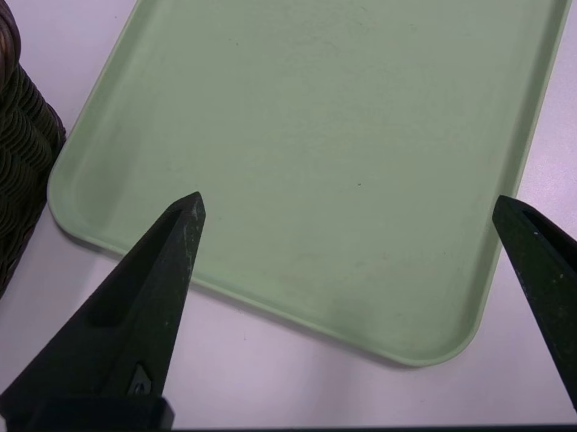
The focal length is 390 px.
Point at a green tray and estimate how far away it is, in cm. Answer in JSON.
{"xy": [327, 120], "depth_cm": 24.8}
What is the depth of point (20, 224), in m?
0.234
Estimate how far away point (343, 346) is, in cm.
22.3
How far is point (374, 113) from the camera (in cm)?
24.7
